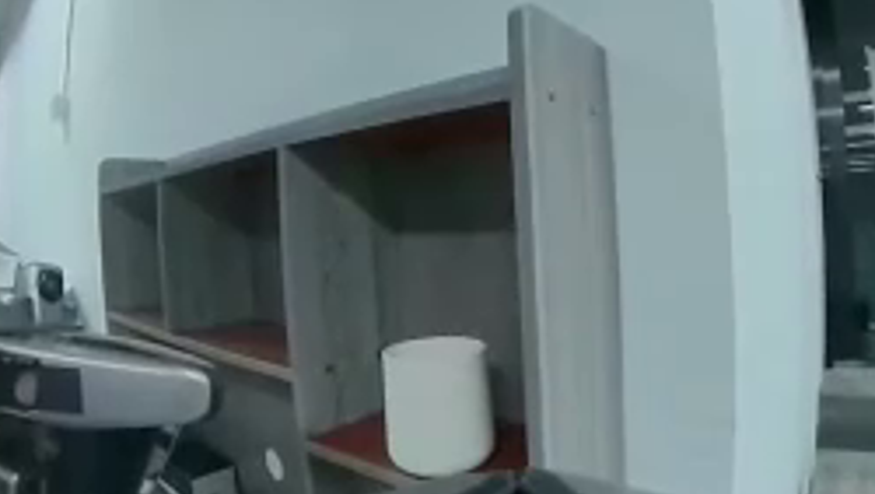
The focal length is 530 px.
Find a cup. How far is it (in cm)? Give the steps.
Pixel: (435, 404)
Edge pixels: (381, 410), (490, 405)
Span in pixels = sqrt((490 - 381)**2 + (410 - 405)**2) = 109 px
Real span ~ 8.7 cm
Distance = focal length * real span / span in pixels = 530 * 8.7 / 109 = 42.3 cm
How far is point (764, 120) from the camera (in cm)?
58.2
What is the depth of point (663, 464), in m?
0.412
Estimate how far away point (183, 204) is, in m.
0.652
